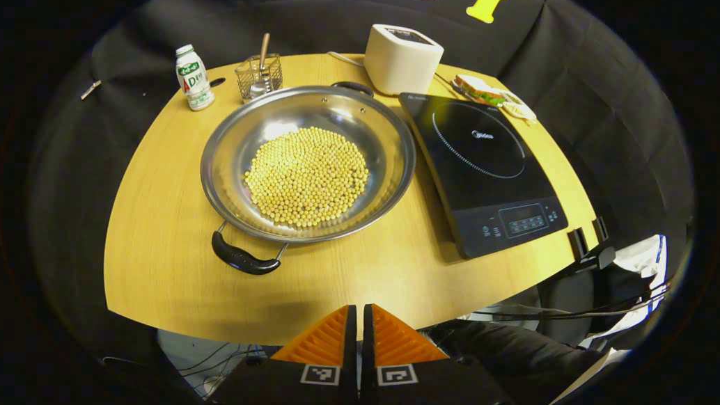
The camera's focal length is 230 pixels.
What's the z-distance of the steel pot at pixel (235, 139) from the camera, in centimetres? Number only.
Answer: 29.0
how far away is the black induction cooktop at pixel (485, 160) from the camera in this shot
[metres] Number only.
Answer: 0.315
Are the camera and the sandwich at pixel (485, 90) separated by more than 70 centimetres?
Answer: No.
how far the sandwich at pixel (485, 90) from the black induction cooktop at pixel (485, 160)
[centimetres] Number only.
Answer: 32.1
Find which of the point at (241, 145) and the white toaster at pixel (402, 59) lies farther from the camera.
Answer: white toaster at pixel (402, 59)
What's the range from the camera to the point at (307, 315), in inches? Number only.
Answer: 9.2
